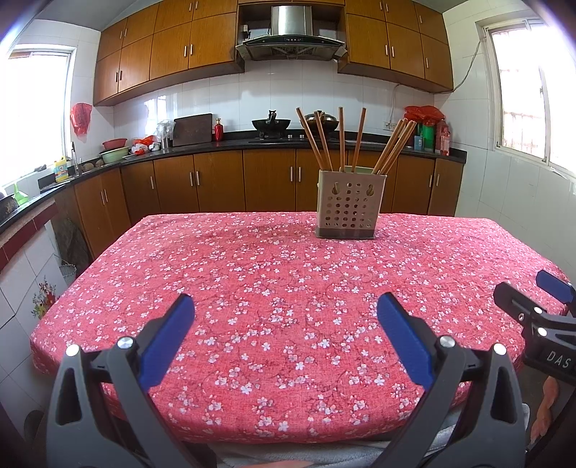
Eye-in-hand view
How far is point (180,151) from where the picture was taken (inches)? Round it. 57 inches
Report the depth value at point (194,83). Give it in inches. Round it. 66 inches
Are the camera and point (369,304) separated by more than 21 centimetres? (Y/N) Y
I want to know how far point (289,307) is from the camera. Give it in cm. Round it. 28 centimetres
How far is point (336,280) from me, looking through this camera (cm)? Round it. 33 centimetres
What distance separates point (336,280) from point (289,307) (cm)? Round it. 9 centimetres
